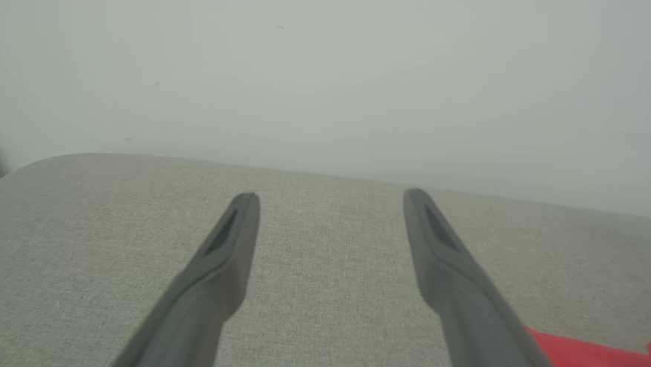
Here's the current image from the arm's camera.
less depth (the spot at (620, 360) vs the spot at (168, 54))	spot at (620, 360)
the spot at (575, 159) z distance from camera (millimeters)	656
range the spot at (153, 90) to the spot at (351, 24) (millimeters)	358
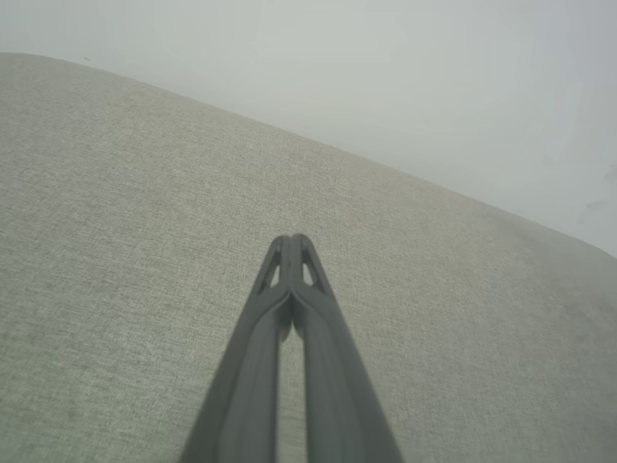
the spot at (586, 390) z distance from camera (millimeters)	264
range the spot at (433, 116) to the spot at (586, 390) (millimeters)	495
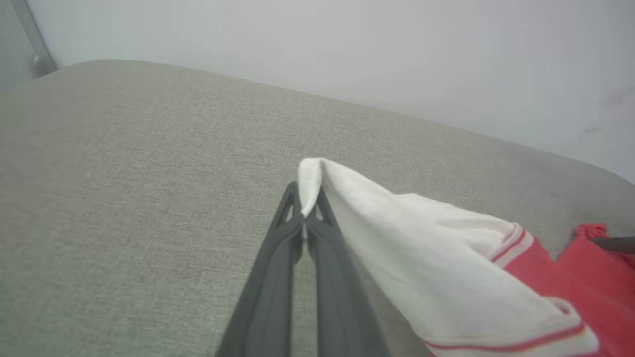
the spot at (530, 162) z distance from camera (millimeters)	374
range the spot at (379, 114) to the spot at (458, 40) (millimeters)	279
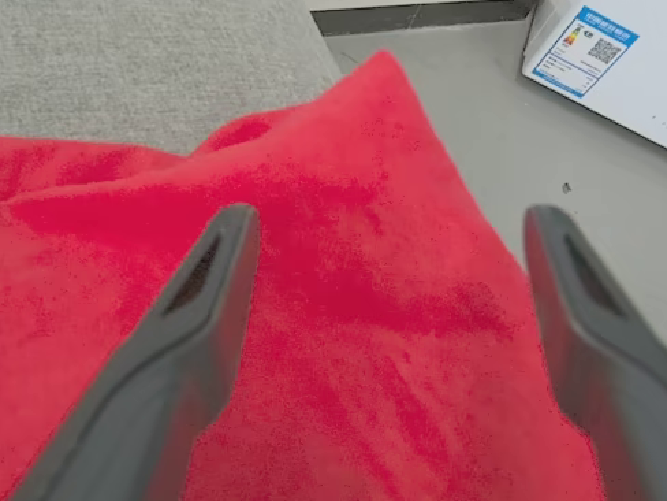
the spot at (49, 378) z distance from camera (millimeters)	126
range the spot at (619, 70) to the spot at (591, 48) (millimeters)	48
